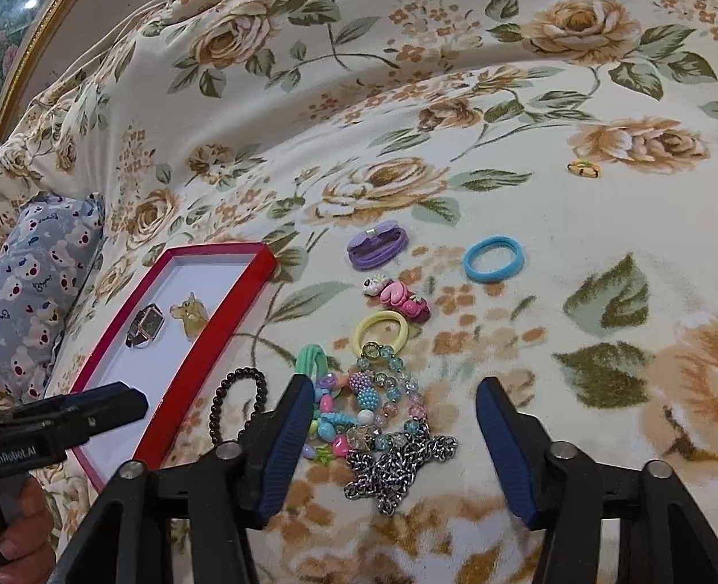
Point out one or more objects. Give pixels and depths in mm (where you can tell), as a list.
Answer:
- blue hair tie (494, 258)
- teddy-print pillow (43, 276)
- purple hair tie (377, 245)
- yellow hair tie (383, 334)
- silver chain star (397, 465)
- pink clip (403, 299): 232 mm

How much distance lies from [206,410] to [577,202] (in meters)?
0.331

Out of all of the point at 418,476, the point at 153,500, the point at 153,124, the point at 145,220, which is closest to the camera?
the point at 153,500

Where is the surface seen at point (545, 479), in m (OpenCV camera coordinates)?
(0.042, 0.043, 0.064)

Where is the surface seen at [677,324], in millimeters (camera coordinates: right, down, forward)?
(172, 18, 132)

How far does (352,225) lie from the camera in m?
0.327

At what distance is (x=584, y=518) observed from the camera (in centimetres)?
4.8

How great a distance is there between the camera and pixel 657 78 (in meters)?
0.275

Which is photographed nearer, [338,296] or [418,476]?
[418,476]

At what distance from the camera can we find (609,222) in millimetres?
198

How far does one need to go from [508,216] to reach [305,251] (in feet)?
0.625

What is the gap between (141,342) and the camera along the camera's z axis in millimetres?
354

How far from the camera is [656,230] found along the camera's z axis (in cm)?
17.4

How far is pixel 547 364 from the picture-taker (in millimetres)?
160

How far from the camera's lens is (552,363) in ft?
0.523

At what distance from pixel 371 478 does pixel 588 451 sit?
0.347 ft

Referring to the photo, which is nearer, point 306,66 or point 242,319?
point 242,319

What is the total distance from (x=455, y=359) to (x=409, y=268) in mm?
89
